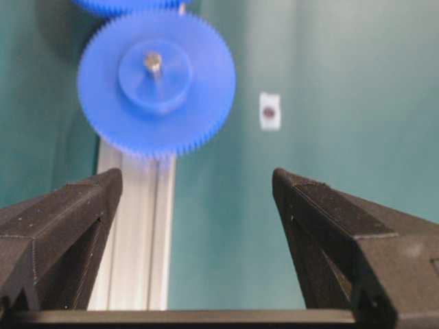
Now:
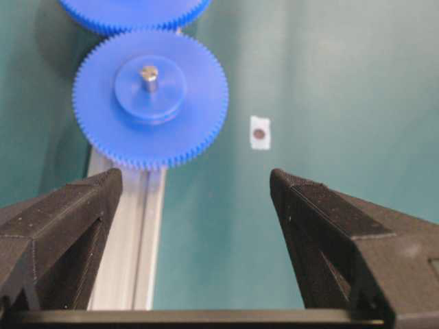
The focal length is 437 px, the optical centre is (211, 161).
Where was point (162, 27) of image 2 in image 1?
[164, 6]
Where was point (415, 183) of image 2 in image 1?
[432, 159]
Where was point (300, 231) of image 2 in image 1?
on the gripper
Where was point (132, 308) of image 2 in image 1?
[148, 296]
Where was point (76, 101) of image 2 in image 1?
[81, 91]
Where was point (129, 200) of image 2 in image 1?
[140, 189]
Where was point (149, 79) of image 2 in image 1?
[153, 67]
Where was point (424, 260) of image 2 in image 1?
on the gripper
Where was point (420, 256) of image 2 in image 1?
on the gripper
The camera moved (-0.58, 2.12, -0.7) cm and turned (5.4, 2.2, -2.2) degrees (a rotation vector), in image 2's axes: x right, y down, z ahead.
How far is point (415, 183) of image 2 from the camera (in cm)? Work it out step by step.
Match in image 1: (432, 159)
Lens distortion: small
Corrected for the turn = (432, 159) rotated by (-5.4, -2.2, 2.2) degrees = (411, 208)
Shift in y = 208 - 183 = 25 px
Pixels from centre = 208 - 161 = 47 px
Depth = (focal length * move down - pixels from centre * move ahead) / shift = (437 * 2.12 - 47 * (-0.7)) / 25 = (926.44 - (-32.9)) / 25 = 959.34 / 25 = 38.4 cm
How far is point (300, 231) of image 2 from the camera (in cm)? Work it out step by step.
Match in image 1: it moves with the camera, so can't triangulate
Depth by eye ≈ 13.9 cm
